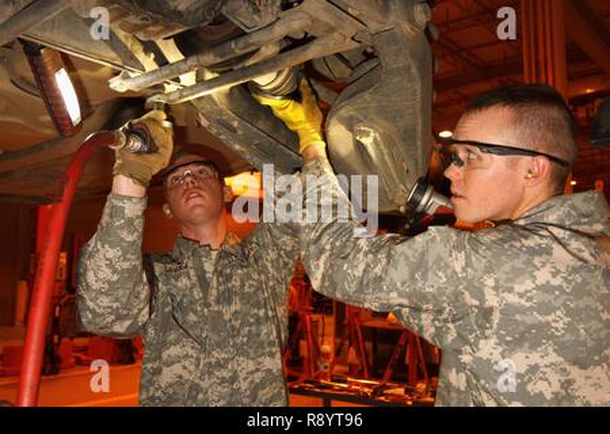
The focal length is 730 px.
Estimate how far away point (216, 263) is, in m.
2.051
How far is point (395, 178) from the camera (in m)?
1.759
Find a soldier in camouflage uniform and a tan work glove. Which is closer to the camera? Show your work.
Soldier in camouflage uniform: at (190, 286), depth ≈ 199.0 cm
Tan work glove: at (147, 160), depth ≈ 168.7 cm
Compare the depths: 168.7 < 199.0
Answer: tan work glove
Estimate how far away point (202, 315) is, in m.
1.958
